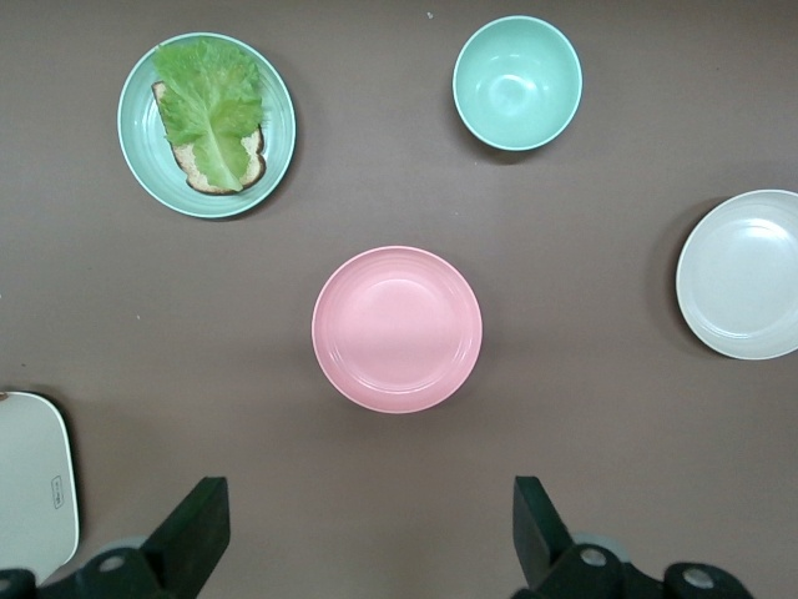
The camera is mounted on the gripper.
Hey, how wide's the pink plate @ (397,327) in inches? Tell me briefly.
Looks like 7.7 inches.
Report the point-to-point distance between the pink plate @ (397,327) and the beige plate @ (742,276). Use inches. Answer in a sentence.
That's roughly 16.1 inches.
